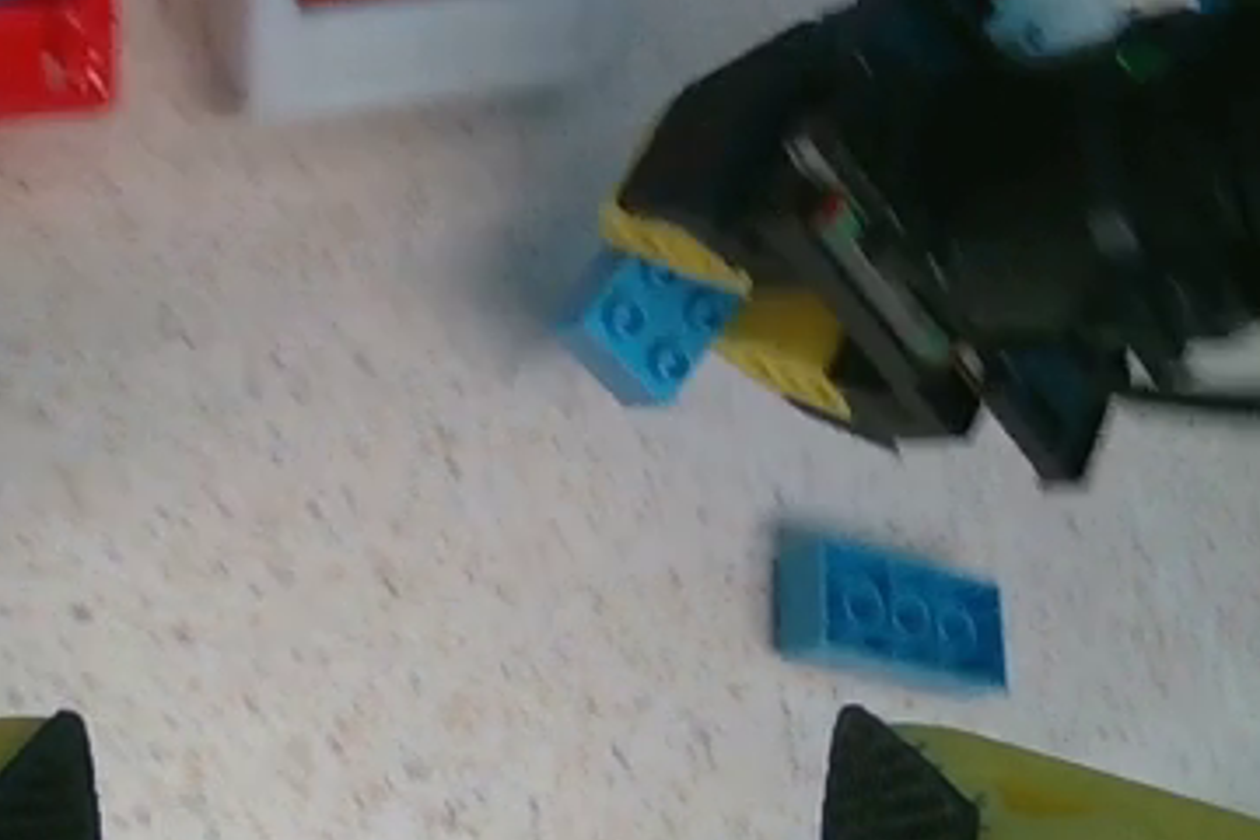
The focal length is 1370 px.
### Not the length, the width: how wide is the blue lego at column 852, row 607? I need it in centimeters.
Around 3.2cm, I'd say.

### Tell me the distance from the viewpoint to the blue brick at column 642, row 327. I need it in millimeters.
It's 337mm away.

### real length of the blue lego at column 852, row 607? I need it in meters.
Maybe 0.067m.

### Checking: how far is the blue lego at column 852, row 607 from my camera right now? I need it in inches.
It's roughly 14.8in from the lens.

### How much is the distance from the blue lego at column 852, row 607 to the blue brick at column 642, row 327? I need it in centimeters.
Roughly 10.8cm.

